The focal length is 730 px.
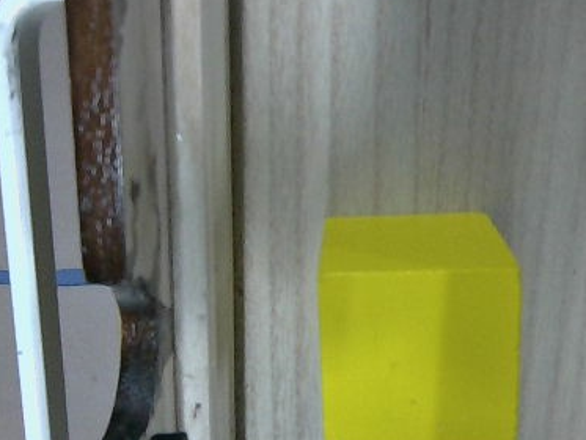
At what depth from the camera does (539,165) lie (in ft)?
0.692

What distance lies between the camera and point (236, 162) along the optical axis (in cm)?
21.5

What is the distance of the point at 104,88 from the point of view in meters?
0.142

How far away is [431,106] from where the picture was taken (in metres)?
0.208

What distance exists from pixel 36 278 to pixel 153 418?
0.051 m

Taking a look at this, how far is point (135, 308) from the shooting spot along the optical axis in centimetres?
17.4

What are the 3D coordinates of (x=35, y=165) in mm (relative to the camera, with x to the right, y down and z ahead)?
(-66, -14, 192)

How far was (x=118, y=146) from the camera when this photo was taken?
5.71 inches

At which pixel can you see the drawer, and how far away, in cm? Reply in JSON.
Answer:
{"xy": [473, 40], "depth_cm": 20.2}

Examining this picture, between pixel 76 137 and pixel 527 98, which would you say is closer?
pixel 76 137

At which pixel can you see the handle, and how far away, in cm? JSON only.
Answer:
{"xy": [27, 244], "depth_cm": 19.5}

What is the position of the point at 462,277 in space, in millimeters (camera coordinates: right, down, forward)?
(40, 14, 171)

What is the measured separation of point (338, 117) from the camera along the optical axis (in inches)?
8.29

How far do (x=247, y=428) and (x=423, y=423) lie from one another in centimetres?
7.7

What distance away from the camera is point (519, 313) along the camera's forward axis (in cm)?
17.3

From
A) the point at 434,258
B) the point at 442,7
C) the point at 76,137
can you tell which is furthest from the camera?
the point at 442,7

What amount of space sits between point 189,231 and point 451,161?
8.1cm

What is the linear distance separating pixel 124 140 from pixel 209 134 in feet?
0.123

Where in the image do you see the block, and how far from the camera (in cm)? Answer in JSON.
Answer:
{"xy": [418, 337], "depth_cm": 17.5}

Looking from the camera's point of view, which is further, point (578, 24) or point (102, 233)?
point (578, 24)
